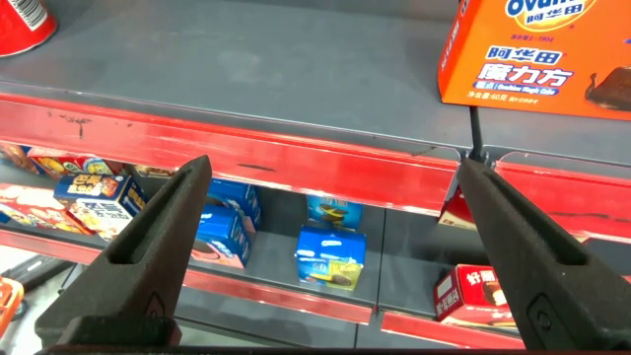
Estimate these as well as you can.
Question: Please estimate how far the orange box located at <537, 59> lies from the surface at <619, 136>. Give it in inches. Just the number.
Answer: 2.9

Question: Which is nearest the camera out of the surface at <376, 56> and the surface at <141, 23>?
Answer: surface at <376, 56>

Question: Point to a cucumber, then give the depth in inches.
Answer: cucumber not visible

